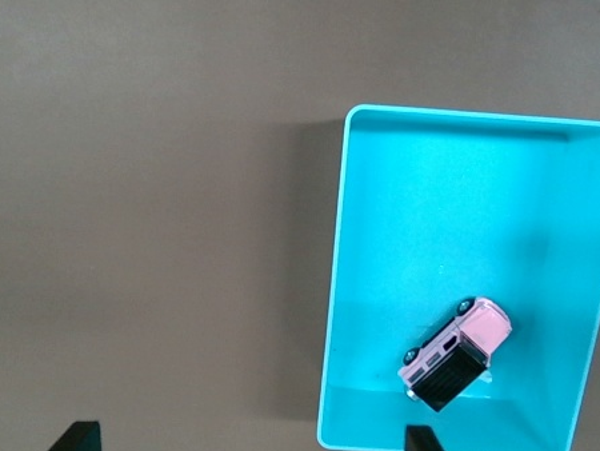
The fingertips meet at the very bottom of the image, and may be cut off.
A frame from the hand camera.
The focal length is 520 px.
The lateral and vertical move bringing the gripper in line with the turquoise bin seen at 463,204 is 18.8 cm to the right and 6.1 cm up.
